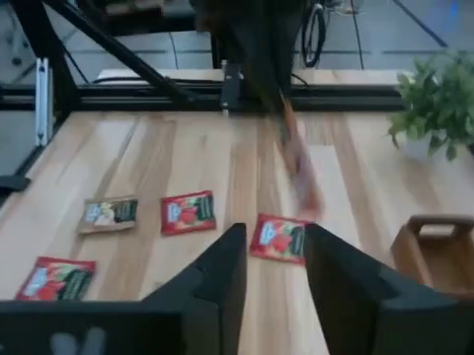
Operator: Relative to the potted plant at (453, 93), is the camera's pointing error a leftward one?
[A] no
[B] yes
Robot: B
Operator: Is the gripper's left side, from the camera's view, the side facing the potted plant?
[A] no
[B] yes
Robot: A
